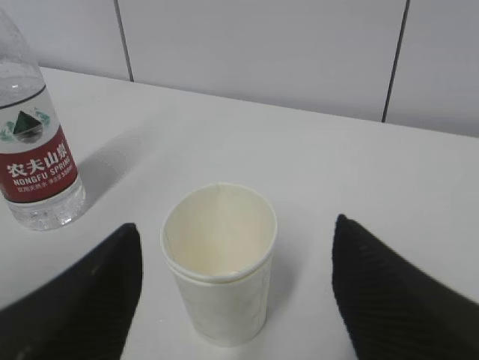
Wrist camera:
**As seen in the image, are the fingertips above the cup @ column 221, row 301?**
yes

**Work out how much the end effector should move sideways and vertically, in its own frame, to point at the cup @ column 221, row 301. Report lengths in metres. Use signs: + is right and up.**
[-0.008, -0.074]

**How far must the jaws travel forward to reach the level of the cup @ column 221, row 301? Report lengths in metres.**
0.051

